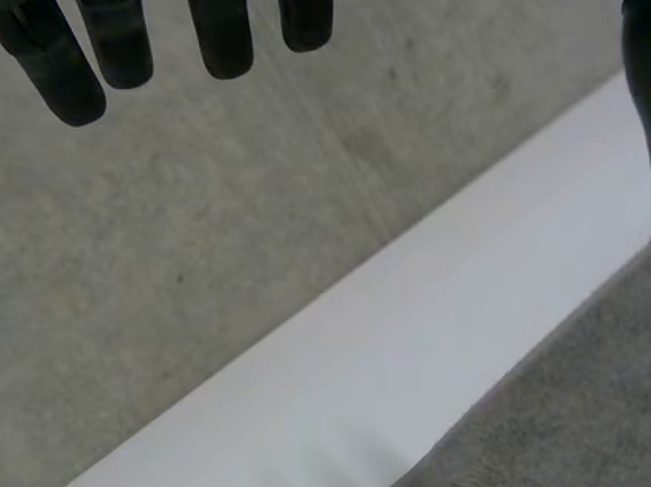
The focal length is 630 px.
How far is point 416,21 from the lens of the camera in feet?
2.25

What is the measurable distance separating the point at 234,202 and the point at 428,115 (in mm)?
238

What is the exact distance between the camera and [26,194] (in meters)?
0.57

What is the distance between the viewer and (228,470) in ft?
1.37

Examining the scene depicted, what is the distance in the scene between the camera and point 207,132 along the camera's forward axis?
61.8 cm

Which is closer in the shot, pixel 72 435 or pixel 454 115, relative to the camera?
pixel 72 435

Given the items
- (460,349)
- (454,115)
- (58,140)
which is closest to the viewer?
(460,349)

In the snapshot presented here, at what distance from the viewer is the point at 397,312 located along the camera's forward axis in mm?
499

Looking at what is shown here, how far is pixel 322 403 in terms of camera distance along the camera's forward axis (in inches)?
16.85

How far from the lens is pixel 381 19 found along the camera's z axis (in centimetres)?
67.1

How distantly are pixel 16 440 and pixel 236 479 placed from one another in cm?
29.0

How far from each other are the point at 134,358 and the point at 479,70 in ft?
1.60

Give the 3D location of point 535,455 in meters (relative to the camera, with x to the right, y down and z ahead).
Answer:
(0.088, 0.089, 0.257)

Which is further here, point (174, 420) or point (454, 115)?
point (454, 115)

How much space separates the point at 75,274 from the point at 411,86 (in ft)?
1.30

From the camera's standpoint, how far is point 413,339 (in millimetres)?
437

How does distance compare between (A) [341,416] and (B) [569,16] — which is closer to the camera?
(A) [341,416]

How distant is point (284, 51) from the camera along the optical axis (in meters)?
0.64

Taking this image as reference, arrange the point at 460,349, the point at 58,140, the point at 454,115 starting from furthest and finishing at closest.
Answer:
the point at 454,115
the point at 58,140
the point at 460,349

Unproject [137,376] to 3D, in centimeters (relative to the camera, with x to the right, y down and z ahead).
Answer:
(-18.5, 13.1, 60.7)

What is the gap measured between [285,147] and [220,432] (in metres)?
0.30

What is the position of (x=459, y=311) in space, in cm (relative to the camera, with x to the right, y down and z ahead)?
(9.4, 4.8, 43.7)

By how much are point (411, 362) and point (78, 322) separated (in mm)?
341
